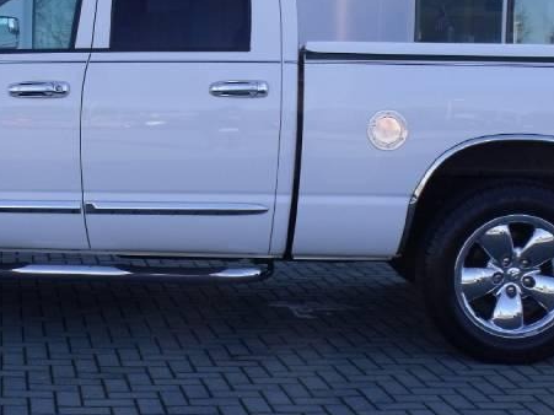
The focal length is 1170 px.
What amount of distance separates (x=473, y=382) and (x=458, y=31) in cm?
1289

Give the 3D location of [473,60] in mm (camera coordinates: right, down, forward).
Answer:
(948, -712, 5739)

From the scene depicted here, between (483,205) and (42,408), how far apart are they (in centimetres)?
238

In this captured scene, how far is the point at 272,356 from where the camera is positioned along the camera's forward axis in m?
5.96

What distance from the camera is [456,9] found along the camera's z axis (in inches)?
708

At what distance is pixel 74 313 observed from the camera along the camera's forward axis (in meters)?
6.72

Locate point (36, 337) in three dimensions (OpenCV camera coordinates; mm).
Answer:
(-1270, 685, 6131)

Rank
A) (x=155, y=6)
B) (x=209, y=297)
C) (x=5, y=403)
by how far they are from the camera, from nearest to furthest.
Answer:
(x=5, y=403), (x=155, y=6), (x=209, y=297)

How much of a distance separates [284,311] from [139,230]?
1.54 meters

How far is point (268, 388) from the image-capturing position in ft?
17.7

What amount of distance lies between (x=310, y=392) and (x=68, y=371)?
1144 mm

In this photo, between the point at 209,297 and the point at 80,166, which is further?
the point at 209,297

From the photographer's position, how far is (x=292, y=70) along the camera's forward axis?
5.71 metres

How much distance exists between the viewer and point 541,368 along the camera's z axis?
604 cm

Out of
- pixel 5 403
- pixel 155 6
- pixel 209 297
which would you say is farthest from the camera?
pixel 209 297

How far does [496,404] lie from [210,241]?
1.57 meters

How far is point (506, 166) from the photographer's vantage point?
5.97m

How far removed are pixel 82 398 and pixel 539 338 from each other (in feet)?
7.71

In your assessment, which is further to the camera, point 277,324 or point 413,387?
point 277,324

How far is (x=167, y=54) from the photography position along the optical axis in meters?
5.75

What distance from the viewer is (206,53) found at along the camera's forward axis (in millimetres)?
5746

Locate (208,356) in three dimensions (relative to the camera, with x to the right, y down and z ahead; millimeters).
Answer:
(-347, 749, 5901)

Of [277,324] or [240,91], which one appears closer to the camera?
[240,91]
